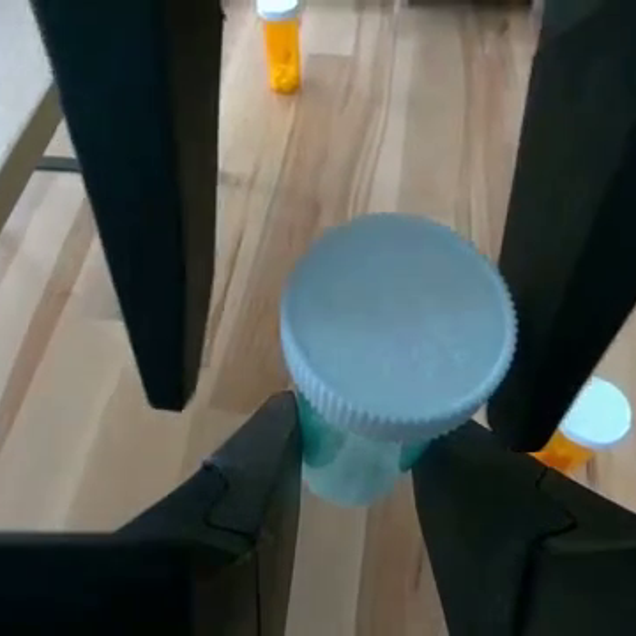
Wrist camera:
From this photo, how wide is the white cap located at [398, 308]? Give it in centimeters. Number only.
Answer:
2.8
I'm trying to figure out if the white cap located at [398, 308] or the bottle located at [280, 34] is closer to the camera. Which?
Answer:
white cap
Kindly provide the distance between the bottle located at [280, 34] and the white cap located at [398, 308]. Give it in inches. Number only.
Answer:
14.0
